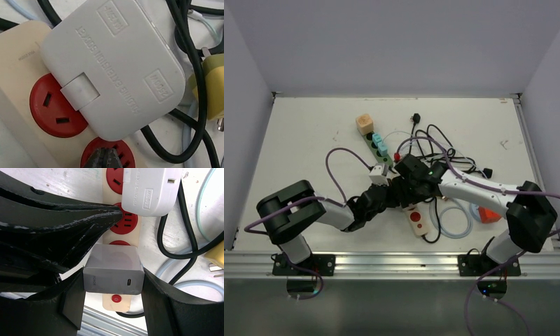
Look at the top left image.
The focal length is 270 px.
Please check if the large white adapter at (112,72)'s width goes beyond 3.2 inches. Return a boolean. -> false
